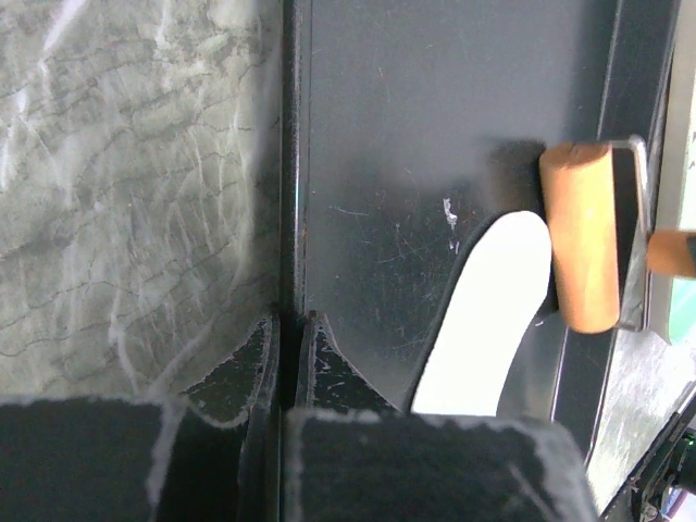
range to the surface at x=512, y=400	0.272 m
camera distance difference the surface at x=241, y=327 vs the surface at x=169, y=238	0.022 m
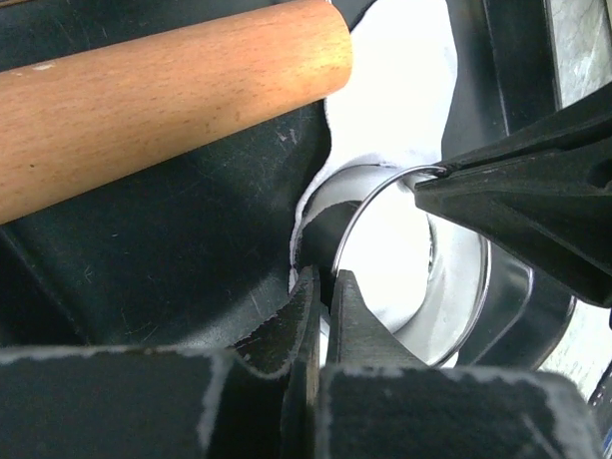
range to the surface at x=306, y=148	0.164 m
